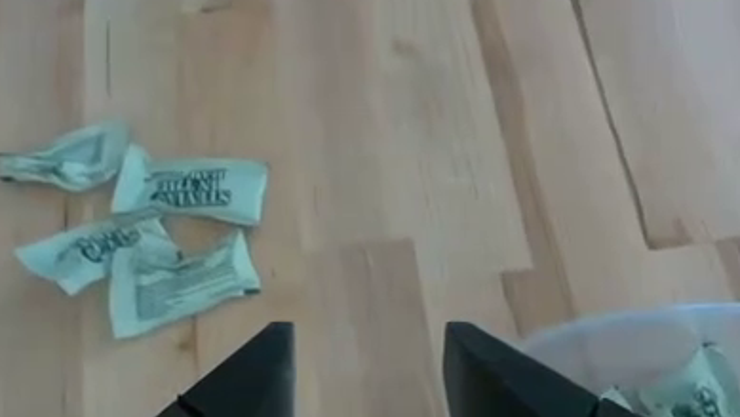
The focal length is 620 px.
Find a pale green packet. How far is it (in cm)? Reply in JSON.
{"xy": [164, 292], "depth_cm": 23.9}
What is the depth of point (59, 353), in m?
0.241
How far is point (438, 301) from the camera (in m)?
0.235
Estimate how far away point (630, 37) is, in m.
0.263
